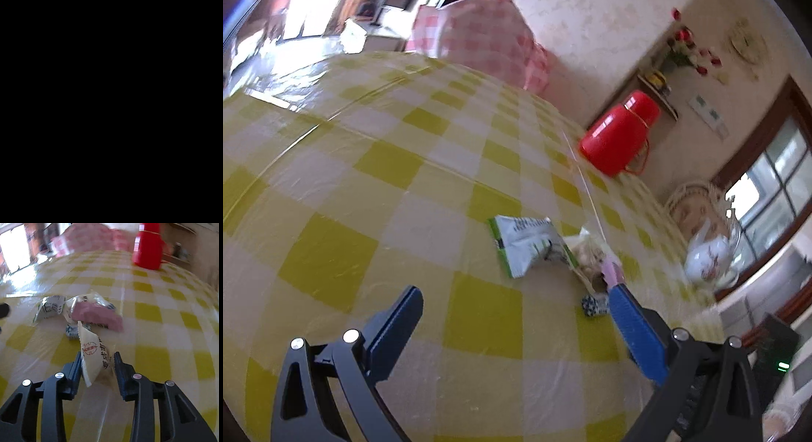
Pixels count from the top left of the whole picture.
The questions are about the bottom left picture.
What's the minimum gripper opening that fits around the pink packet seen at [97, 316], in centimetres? ~3.1 cm.
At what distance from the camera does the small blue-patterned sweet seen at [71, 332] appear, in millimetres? ~162 mm.
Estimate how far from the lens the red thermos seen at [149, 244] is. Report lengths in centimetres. ~31.8 cm.
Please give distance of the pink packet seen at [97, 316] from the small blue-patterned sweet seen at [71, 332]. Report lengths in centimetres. ~4.6 cm.
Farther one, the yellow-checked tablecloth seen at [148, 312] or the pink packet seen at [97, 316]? The yellow-checked tablecloth.
